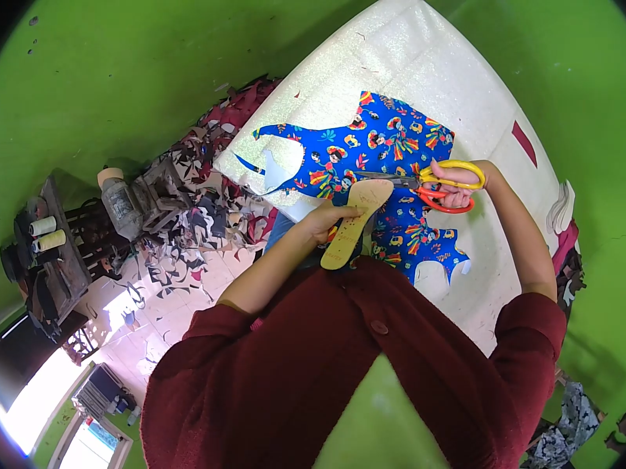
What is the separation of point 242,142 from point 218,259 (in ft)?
3.09

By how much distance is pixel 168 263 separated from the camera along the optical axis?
1.19 meters

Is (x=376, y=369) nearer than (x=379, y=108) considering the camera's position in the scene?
Yes

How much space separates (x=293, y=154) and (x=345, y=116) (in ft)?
0.38

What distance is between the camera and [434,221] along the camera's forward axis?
1.491ft

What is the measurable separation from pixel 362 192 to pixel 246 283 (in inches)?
9.27

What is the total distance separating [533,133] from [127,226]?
1.27 m

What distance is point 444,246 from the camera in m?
0.46

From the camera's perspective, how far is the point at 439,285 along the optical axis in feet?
1.59

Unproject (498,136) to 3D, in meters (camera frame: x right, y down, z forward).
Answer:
(0.432, -0.230, 0.404)

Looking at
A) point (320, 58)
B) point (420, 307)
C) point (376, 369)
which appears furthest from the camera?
point (320, 58)

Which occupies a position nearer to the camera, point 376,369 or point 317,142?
point 376,369

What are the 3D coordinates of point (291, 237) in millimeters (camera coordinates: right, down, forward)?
(-34, 5, 377)

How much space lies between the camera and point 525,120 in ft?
1.27

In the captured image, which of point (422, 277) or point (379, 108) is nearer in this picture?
point (379, 108)

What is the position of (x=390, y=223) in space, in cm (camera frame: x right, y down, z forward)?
(14.0, -1.9, 42.2)

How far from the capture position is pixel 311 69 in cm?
35.9

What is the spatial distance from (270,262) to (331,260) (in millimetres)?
92

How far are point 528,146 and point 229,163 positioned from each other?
0.71 metres

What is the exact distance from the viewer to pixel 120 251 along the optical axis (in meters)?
0.91

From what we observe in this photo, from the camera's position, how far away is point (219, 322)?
11.04 inches

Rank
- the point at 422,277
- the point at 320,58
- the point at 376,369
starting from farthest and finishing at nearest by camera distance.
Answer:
the point at 422,277
the point at 320,58
the point at 376,369

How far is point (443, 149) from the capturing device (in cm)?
40.9
